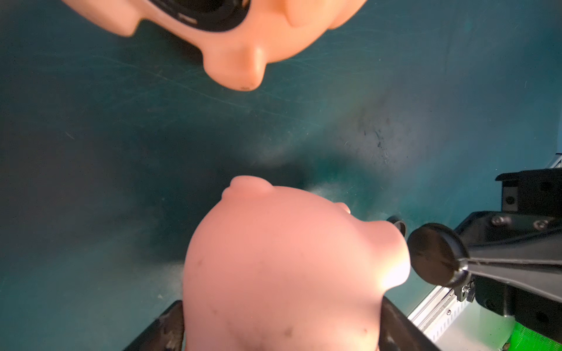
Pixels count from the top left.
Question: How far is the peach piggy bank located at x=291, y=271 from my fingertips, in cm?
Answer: Around 3 cm, I'd say.

